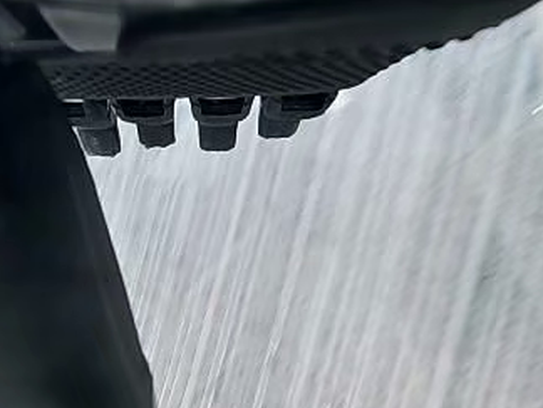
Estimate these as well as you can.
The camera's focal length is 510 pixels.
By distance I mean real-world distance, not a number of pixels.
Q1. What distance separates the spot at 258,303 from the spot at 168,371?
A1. 19.4 cm

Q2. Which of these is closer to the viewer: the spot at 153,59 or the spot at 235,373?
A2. the spot at 153,59

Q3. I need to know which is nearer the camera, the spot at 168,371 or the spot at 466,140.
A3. the spot at 466,140

